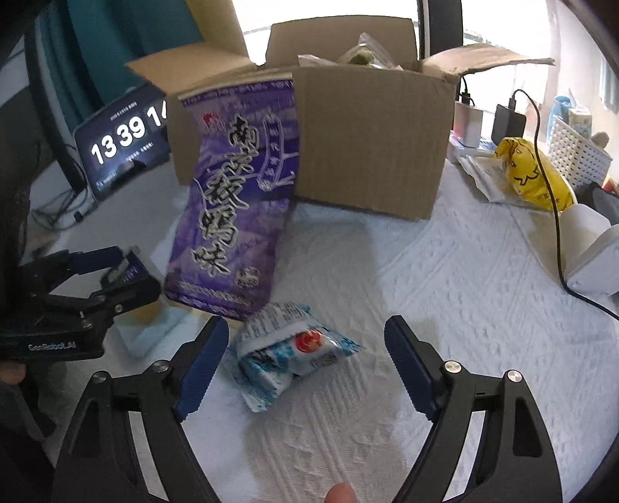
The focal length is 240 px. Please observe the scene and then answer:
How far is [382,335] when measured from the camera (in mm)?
141

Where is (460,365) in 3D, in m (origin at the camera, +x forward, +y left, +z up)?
(0.067, -0.056, -0.041)

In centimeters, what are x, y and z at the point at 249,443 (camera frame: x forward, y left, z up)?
(10.3, 3.3, -11.1)

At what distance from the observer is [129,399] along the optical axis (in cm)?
5.2

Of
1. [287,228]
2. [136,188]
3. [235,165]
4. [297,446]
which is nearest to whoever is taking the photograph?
[297,446]

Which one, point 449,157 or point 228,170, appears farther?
point 449,157

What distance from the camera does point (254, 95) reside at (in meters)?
0.144

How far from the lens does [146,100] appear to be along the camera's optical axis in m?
0.309

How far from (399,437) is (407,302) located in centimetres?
9.1

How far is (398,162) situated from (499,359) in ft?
0.529

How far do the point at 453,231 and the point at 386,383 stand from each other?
147 mm

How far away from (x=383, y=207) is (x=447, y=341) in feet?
0.377

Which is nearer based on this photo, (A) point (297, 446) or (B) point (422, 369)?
(B) point (422, 369)

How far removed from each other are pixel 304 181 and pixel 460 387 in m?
0.178

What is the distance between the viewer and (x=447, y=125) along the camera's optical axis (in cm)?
13.1

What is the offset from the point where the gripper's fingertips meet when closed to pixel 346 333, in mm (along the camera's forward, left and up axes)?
(16, -25, -15)

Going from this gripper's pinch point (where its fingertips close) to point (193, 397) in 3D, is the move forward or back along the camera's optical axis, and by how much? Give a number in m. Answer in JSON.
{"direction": "back", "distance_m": 0.062}

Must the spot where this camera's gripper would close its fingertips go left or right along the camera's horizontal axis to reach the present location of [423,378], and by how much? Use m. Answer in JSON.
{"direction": "right", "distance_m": 0.040}

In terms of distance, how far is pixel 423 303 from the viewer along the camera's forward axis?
150 mm

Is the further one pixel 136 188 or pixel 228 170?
pixel 136 188

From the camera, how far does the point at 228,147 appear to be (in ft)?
0.609

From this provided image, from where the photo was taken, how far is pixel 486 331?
0.126 metres

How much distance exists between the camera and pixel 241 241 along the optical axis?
0.556 feet

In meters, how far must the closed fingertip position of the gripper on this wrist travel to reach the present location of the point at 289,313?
0.011

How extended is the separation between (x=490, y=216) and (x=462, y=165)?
8.6cm

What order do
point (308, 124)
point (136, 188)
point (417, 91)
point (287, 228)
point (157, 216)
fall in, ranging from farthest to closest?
point (136, 188) → point (157, 216) → point (287, 228) → point (308, 124) → point (417, 91)

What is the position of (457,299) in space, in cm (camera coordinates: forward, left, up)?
(14.7, -11.0, -3.4)
